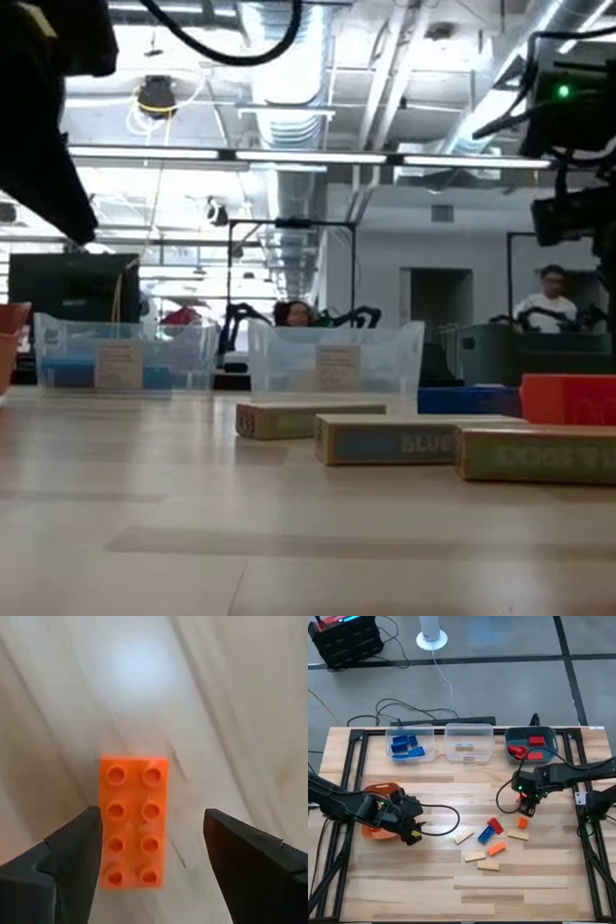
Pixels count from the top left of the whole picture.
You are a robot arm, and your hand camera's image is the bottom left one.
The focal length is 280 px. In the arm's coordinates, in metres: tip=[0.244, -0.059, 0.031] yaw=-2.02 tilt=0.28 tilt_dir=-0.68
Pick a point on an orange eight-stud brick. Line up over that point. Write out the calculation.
Orange eight-stud brick: at (133, 821)
Spot straight below the gripper: (154, 812)
Error right in the picture ≈ -0.009 m
Error up in the picture ≈ -0.004 m
Picture right, in the arm's axes = (cos(yaw), sin(yaw)) = (cos(-2.02), sin(-2.02)) = (-0.434, -0.901)
Picture up, in the arm's axes = (-sin(yaw), cos(yaw)) = (0.901, -0.434)
Move = error right × picture right + error up × picture up = -0.009 × (-0.434, -0.901) + (-0.004) × (0.901, -0.434) = (0.000, 0.010) m
Goal = tip + move = (0.244, -0.059) + (0.000, 0.010) = (0.244, -0.049) m
Length of the move = √(0.000² + 0.010²) = 0.010 m
Lined up already (within 0.02 m)? 0.010 < 0.02, so yes
